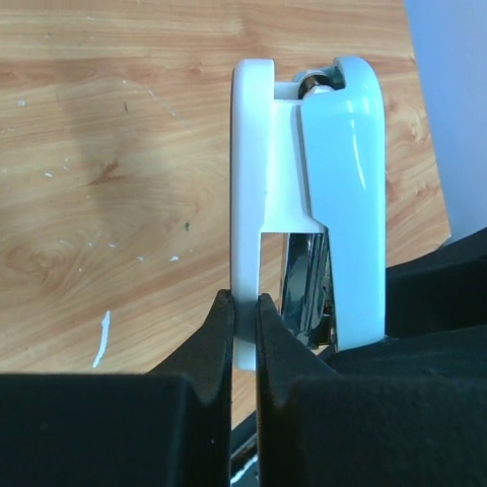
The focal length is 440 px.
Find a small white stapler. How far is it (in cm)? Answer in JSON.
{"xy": [307, 122], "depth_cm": 11.0}
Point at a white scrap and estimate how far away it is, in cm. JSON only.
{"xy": [107, 317], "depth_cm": 26.4}
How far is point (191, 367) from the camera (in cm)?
8.5
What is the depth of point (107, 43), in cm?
27.5
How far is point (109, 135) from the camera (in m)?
0.27
